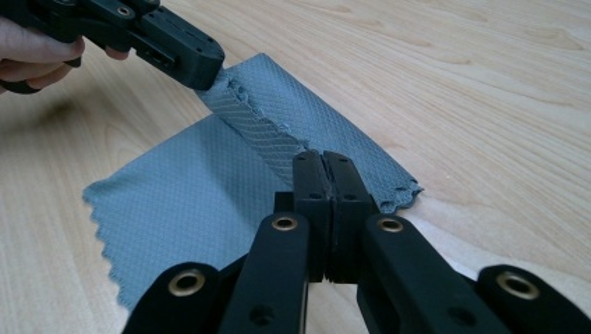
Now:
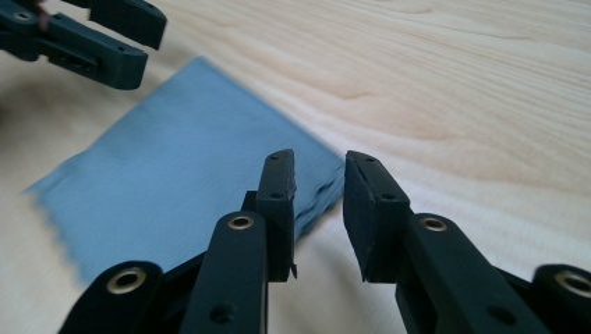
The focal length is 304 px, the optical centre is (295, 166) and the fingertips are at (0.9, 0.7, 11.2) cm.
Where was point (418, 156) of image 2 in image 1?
[440, 220]
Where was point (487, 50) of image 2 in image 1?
[524, 113]
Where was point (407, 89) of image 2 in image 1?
[437, 146]
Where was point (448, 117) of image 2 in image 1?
[475, 182]
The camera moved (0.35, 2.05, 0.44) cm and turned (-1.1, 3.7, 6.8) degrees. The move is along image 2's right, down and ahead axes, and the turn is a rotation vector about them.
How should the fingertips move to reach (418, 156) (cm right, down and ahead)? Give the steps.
Same point in image 1: (440, 220)
Lens distortion: small
With the camera's turn undone = (440, 220) rotated by (1.1, -3.7, -6.8) degrees = (421, 197)
Disparity in y = 197 − 156 = 41 px
Pixels from centre = 197 − 166 = 31 px
Depth = (focal length × move down − pixels from centre × move ahead) ÷ disparity = (304 × 2.05 − 31 × 0.44) ÷ 41 = (623.2 − 13.64) ÷ 41 = 609.56 ÷ 41 = 14.9 cm
Right of the camera = (x − centre x) × depth ÷ focal length = (418 − 295) × 14.9 ÷ 304 = 6.0 cm
Down from the camera = (y − centre y) × depth ÷ focal length = (156 − 166) × 14.9 ÷ 304 = -0.5 cm
From the fingertips = (right, down, depth) − fingertips = (6.0, -0.5, 14.9) − (0.9, 0.7, 11.2) = (5.1, -1.2, 3.7) cm
Between the fingers? no
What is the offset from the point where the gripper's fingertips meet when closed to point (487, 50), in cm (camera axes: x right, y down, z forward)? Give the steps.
Same point in image 1: (524, 113)
Lens distortion: small
With the camera's turn undone = (524, 113) rotated by (1.1, -3.7, -6.8) degrees = (488, 85)
Disparity in y = 85 − 50 = 35 px
Pixels from centre = 85 − 166 = -81 px
Depth = (focal length × move down − pixels from centre × move ahead) ÷ disparity = (304 × 2.05 − (-81) × 0.44) ÷ 35 = (623.2 − (-35.64)) ÷ 35 = 658.84 ÷ 35 = 18.8 cm
Right of the camera ≈ 12.0 cm
Down from the camera ≈ -7.3 cm
From the fingertips = (right, down, depth) − fingertips = (12.0, -7.3, 18.8) − (0.9, 0.7, 11.2) = (11.1, -8.0, 7.6) cm
Between the fingers? no
